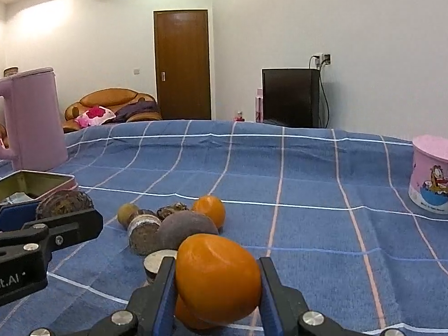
Input: If the camera image were flipped horizontally, on which side of the pink cartoon mug at (443, 166) would the orange at (217, 274) appear, left or right?
Output: right
Input: Counting objects from the left edge of the photo, would the orange at (217, 274) be counted before the pink cartoon mug at (443, 166)?
Output: yes
Input: If the orange at (217, 274) and the pink cartoon mug at (443, 166) were towed in a line straight toward the camera, would the orange at (217, 274) be in front?
Output: yes
